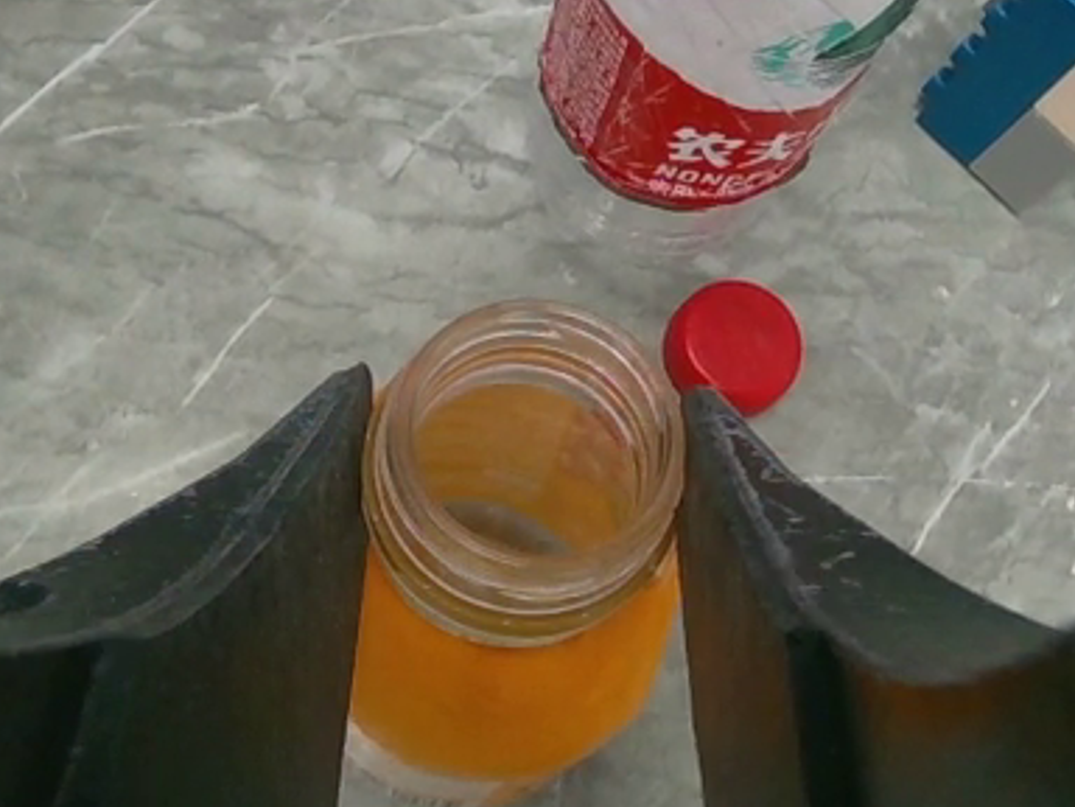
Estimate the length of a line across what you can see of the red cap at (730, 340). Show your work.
True size: about 3.2 cm
Endpoints: (672, 319), (800, 367)
Apparent size = sqrt((800 - 672)^2 + (367 - 319)^2) = 137 px
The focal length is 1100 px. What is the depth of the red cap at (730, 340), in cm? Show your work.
Distance = focal length * true size / apparent size = 1100 * 3.2 / 137 = 25.7 cm
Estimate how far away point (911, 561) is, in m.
0.086
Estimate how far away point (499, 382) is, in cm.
14.8
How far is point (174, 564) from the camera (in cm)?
8.5
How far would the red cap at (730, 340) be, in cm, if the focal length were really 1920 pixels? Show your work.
Distance = focal length * true size / apparent size = 1920 * 3.2 / 137 = 44.8 cm
